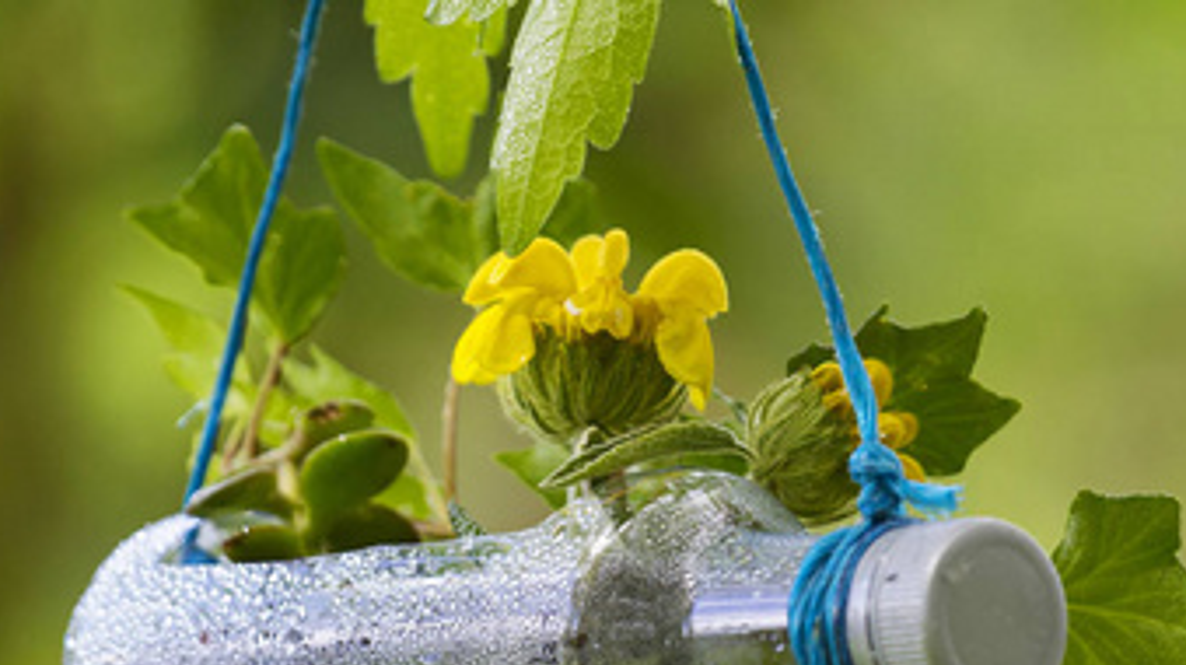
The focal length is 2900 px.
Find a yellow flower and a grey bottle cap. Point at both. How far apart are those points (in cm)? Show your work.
Yellow flower: at (593, 309), depth: about 45.5 cm
Grey bottle cap: at (956, 621), depth: about 37.0 cm
Offset in the image plane: about 6.5 cm
Depth offset = 45.5 - 37.0 = 8.5 cm
Total distance = sqrt(offset in the image plane^2 + depth offset^2) = sqrt(6.5^2 + 8.5^2) = 10.7 cm
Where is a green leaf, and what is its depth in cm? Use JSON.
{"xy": [1128, 621], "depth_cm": 47.2}
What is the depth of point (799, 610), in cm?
38.9
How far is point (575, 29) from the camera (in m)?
0.440
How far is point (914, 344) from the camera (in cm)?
48.8
